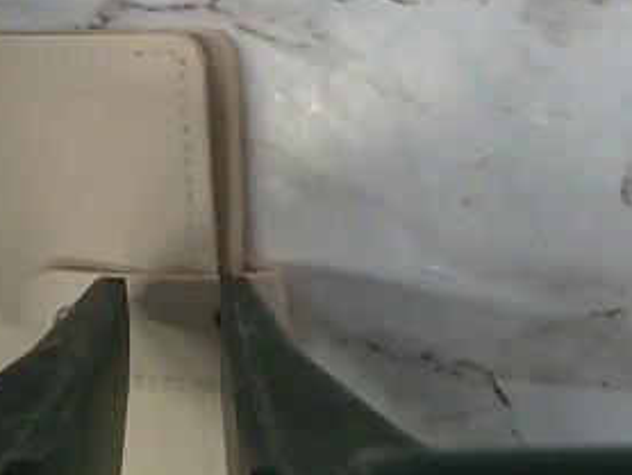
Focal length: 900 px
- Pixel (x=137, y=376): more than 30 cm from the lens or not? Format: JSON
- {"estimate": false}
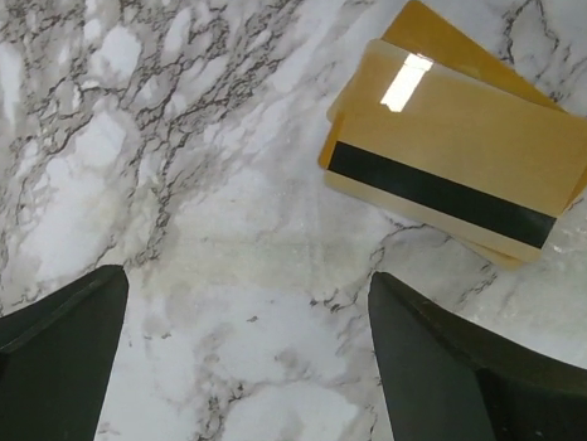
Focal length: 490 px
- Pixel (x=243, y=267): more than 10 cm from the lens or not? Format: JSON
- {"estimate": true}
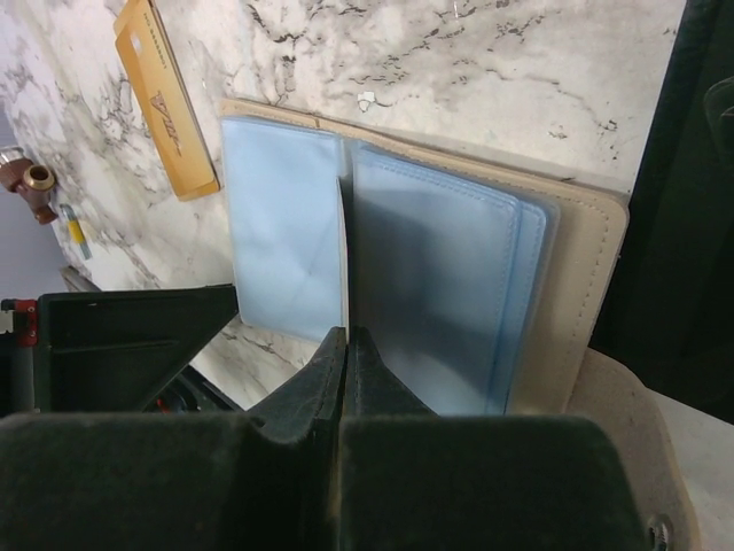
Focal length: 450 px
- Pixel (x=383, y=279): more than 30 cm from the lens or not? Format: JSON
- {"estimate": false}
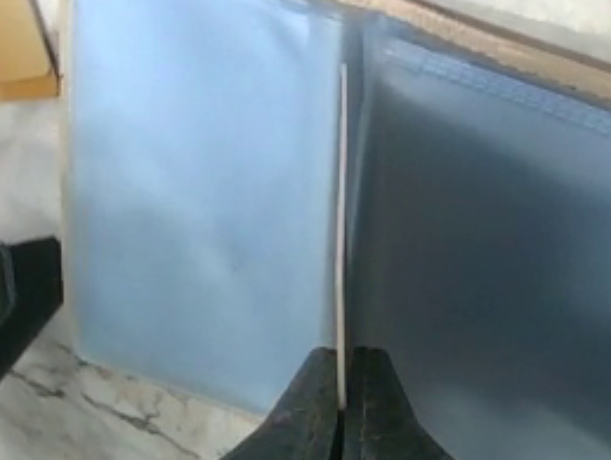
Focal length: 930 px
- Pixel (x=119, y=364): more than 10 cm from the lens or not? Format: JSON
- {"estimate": true}
